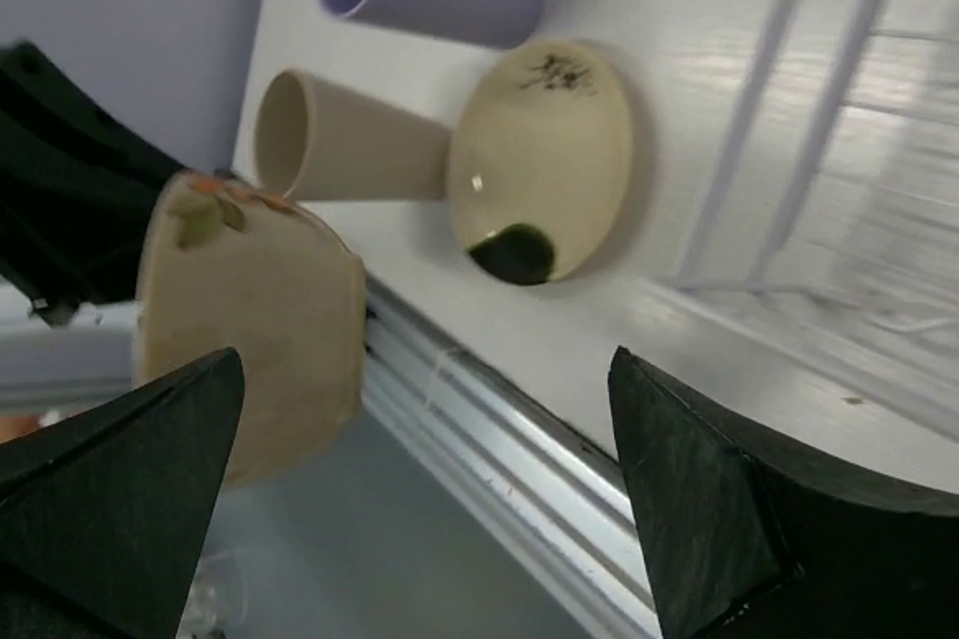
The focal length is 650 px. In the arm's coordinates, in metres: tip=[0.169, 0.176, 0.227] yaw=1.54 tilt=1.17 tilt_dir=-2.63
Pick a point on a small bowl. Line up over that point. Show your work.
Small bowl: pixel (541, 158)
Spot straight below the gripper: (815, 334)
Error right in the picture ~ -0.161 m
Error up in the picture ~ 0.106 m
Picture right, in the arm's axes = (cos(yaw), sin(yaw)) = (cos(1.54), sin(1.54)) = (0.031, 1.000)
Picture up, in the arm's axes = (-sin(yaw), cos(yaw)) = (-1.000, 0.031)
Move = error right * picture right + error up * picture up = -0.161 * (0.031, 1.000) + 0.106 * (-1.000, 0.031) = (-0.111, -0.158) m
Target = tip + move = (0.169, 0.176) + (-0.111, -0.158) = (0.058, 0.018) m
Length of the move = sqrt((-0.111)**2 + (-0.158)**2) = 0.193 m
Lined up before moving (within 0.02 m)? 0.193 >= 0.02, so no
